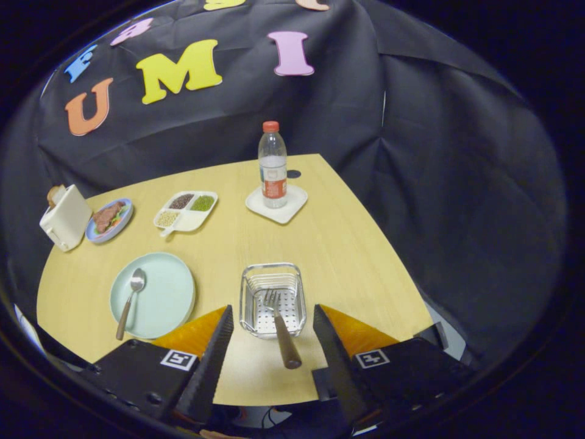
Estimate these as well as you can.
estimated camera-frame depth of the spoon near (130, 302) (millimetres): 229
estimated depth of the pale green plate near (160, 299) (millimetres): 263
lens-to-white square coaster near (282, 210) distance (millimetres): 461
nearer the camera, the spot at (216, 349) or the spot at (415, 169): spot at (216, 349)
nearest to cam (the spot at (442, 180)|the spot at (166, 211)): spot at (166, 211)
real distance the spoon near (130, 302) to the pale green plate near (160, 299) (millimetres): 68
